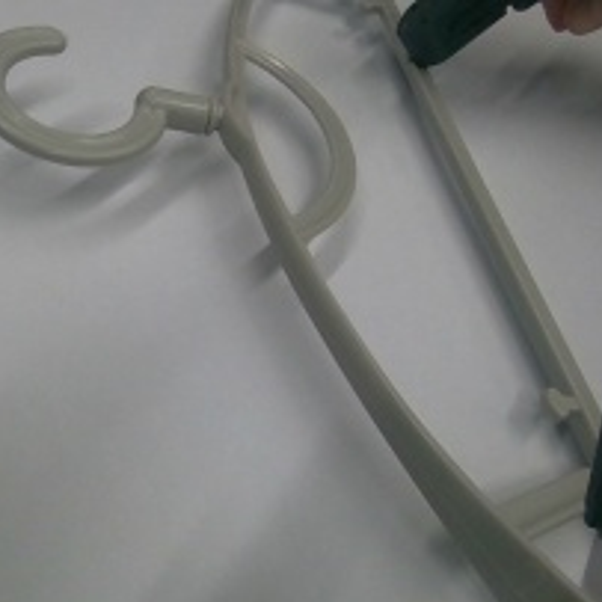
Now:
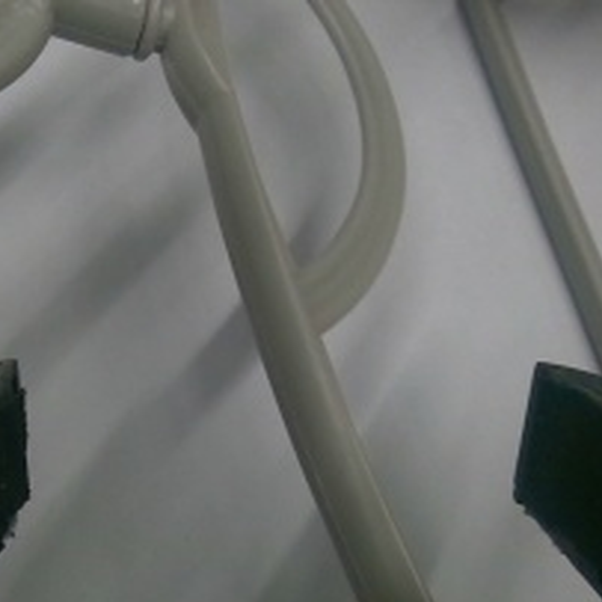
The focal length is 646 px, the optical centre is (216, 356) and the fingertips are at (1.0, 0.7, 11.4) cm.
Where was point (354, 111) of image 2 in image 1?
[325, 143]
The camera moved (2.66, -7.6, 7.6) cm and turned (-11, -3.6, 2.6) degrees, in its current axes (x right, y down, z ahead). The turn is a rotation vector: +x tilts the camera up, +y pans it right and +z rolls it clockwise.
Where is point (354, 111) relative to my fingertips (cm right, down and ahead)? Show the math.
Same point in image 1: (325, 143)
Lens distortion: small
With the camera's turn undone = (325, 143) rotated by (11, 3.6, -2.6) degrees = (365, -16)
Disparity in y = -16 - 111 = -127 px
Pixels from centre = -16 - 356 = -372 px
Depth = (focal length * move down - pixels from centre * move ahead) / disparity = (646 * (-7.6) - (-372) * 7.6) / (-127) = (-4909.6 - (-2827.2)) / (-127) = -2082.4 / (-127) = 16.4 cm
Right of the camera = (x - centre x) * depth / focal length = (354 - 216) * 16.4 / 646 = 3.5 cm
Down from the camera = (y - centre y) * depth / focal length = (111 - 356) * 16.4 / 646 = -6.2 cm
Offset = (right, down, depth) - fingertips = (3.5, -6.2, 16.4) - (1.0, 0.7, 11.4) = (2.5, -6.9, 5.0) cm
Would closing now pinch that exact spot? no
